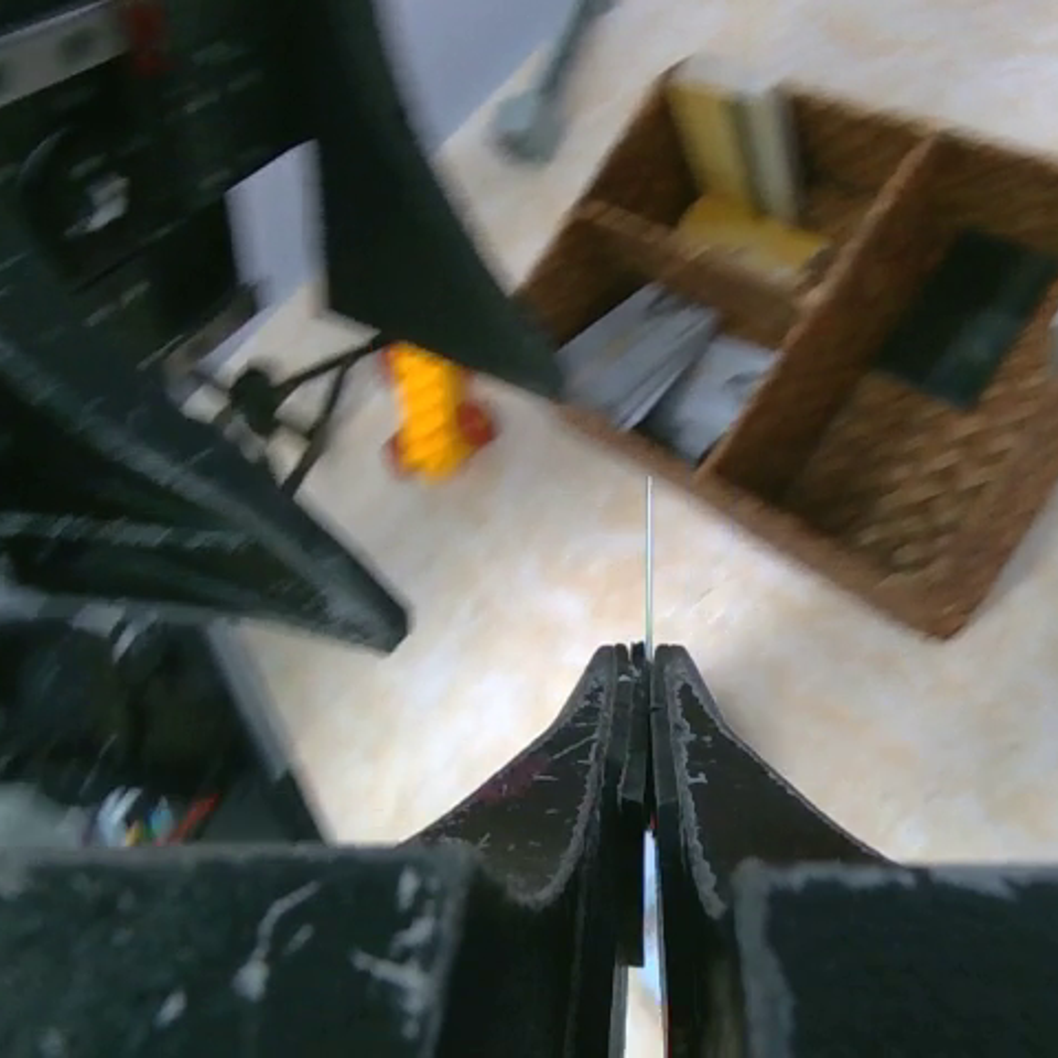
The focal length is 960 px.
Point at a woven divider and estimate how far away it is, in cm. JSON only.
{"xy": [889, 486], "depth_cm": 45.3}
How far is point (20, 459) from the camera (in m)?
0.185
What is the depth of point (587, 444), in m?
0.533
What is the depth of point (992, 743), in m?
0.402
